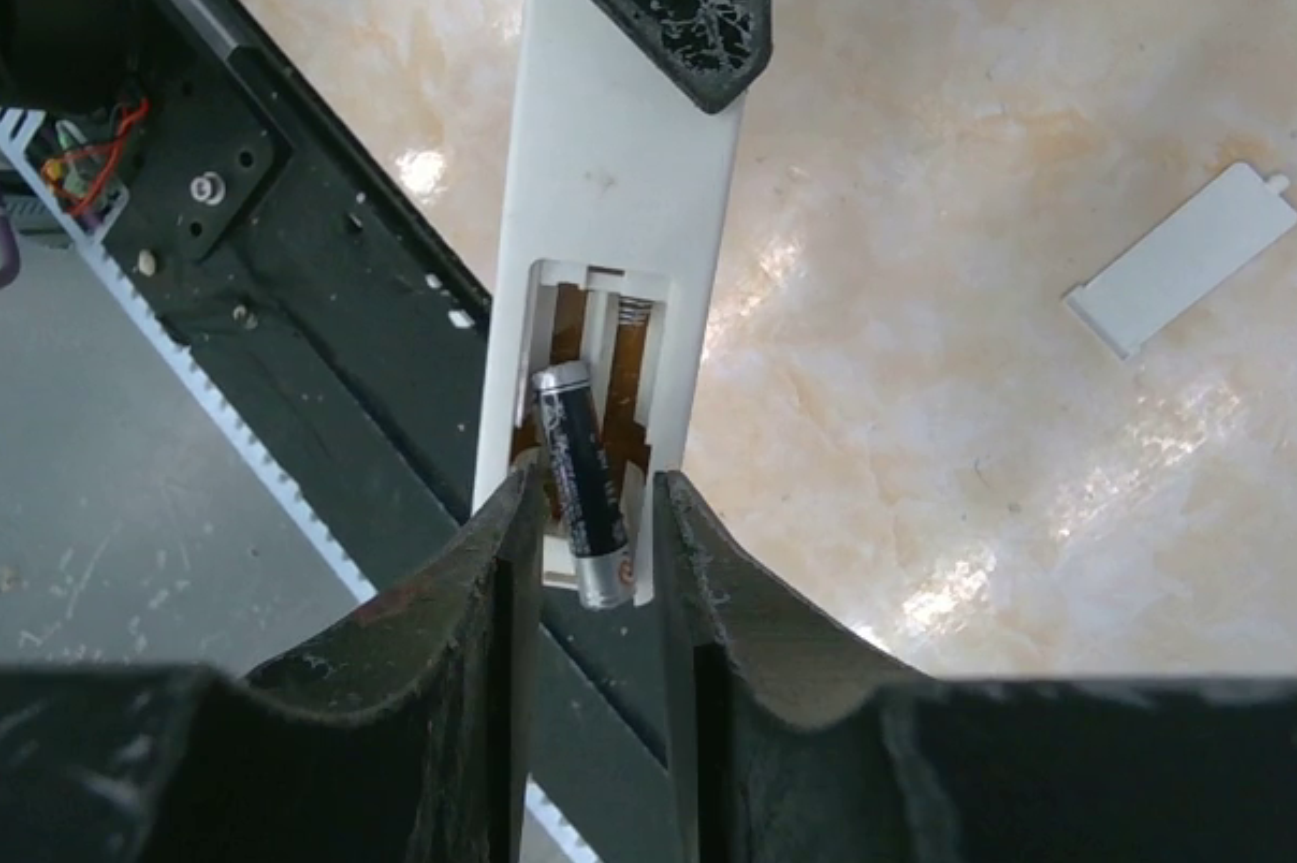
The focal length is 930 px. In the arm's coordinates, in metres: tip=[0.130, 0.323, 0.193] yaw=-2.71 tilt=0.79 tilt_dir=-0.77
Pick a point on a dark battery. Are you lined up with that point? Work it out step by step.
Dark battery: at (561, 383)
Spot straight below the gripper: (611, 475)
Gap right in the picture ≈ -0.009 m
Gap up in the picture ≈ 0.015 m
Picture right, in the arm's axes = (cos(yaw), sin(yaw)) = (cos(-2.71), sin(-2.71)) = (-0.908, -0.418)
Picture up, in the arm's axes = (-sin(yaw), cos(yaw)) = (0.418, -0.908)
Move = gap right × picture right + gap up × picture up = -0.009 × (-0.908, -0.418) + 0.015 × (0.418, -0.908) = (0.014, -0.010) m
New position = tip + move = (0.130, 0.323) + (0.014, -0.010) = (0.144, 0.313) m
Length of the move = √(0.014² + (-0.010)²) = 0.017 m
Lined up (within 0.02 m)? 0.017 < 0.02, so yes
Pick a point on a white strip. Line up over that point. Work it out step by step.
White strip: at (1237, 217)
Spot straight below the gripper: (611, 475)
Gap right in the picture ≈ 0.130 m
Gap up in the picture ≈ 0.045 m
Picture right, in the arm's axes = (cos(yaw), sin(yaw)) = (cos(-2.71), sin(-2.71)) = (-0.908, -0.418)
Picture up, in the arm's axes = (-sin(yaw), cos(yaw)) = (0.418, -0.908)
Move = gap right × picture right + gap up × picture up = 0.130 × (-0.908, -0.418) + 0.045 × (0.418, -0.908) = (-0.099, -0.095) m
New position = tip + move = (0.130, 0.323) + (-0.099, -0.095) = (0.031, 0.228) m
Length of the move = √((-0.099)² + (-0.095)²) = 0.137 m
Lined up to begin with (within 0.02 m)? 0.137 ≥ 0.02, so no
